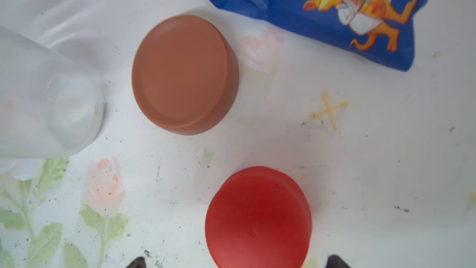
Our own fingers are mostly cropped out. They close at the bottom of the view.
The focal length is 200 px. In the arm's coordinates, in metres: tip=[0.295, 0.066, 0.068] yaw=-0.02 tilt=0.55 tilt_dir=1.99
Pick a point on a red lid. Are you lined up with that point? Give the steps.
Red lid: pixel (258, 221)
Spot straight below the gripper: (249, 239)
Gap right in the picture ≈ 0.005 m
Gap up in the picture ≈ 0.011 m
Picture right, in the arm's axes = (cos(yaw), sin(yaw)) = (cos(-0.02), sin(-0.02)) = (1.000, -0.020)
Picture up, in the arm's axes = (-sin(yaw), cos(yaw)) = (0.020, 1.000)
Move = gap right · picture right + gap up · picture up = 0.005 · (1.000, -0.020) + 0.011 · (0.020, 1.000) = (0.005, 0.011) m
Goal = tip + move = (0.295, 0.066) + (0.005, 0.011) = (0.300, 0.077) m
Length of the move = √(0.005² + 0.011²) = 0.012 m
Lined up (within 0.02 m)? 0.012 < 0.02, so yes
